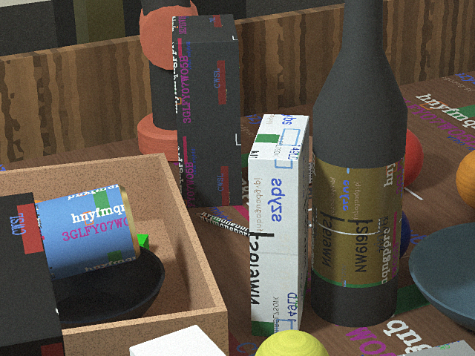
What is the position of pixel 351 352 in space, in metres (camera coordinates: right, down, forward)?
(0.094, 0.144, 0.782)

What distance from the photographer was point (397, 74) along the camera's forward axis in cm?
141.7

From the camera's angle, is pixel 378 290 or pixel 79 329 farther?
pixel 378 290

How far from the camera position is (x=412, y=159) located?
101.2cm

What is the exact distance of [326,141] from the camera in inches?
29.65

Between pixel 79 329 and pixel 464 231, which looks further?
pixel 464 231

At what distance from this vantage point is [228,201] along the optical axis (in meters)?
1.02

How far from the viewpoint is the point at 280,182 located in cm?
73.9

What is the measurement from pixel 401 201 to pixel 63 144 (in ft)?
1.88

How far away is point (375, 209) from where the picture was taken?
30.18 inches

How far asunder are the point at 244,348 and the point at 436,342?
16.0 cm

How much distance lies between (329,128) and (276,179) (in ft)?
0.19

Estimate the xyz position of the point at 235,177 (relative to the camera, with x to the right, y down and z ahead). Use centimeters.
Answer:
(-0.2, 0.0, 101.0)

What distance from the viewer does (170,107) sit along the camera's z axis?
3.662 ft

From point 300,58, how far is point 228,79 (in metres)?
0.39

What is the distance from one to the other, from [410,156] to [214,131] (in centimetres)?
21.1

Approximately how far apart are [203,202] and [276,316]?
9.95 inches

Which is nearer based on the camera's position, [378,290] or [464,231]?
[378,290]

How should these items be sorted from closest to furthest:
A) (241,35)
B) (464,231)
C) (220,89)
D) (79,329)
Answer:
(79,329)
(464,231)
(220,89)
(241,35)

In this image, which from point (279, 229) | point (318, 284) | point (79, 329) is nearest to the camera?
point (79, 329)

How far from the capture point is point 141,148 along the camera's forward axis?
1.15 meters

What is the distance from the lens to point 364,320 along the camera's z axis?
31.94 inches

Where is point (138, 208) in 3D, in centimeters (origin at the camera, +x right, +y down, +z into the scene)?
(-10.3, 3.2, 98.5)
